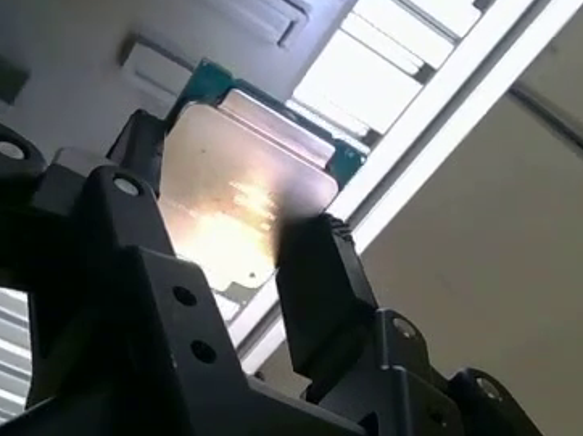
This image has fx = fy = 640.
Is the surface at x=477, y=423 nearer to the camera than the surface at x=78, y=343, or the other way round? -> surface at x=78, y=343
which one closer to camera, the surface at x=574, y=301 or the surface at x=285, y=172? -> surface at x=285, y=172
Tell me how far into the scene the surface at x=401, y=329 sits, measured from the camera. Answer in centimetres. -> 12.1
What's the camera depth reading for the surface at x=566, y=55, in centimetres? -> 123.1
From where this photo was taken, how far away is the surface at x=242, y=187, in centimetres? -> 13.9
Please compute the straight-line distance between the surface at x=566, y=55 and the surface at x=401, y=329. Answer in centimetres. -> 125.2
